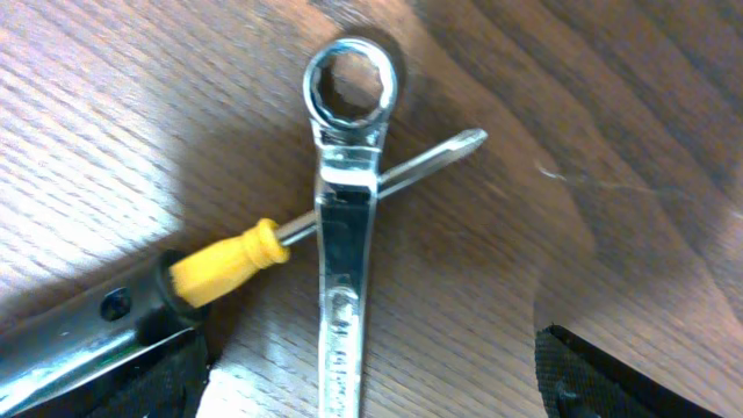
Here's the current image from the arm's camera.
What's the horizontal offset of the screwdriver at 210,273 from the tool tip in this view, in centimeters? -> 3.7 centimeters to the left, roughly.
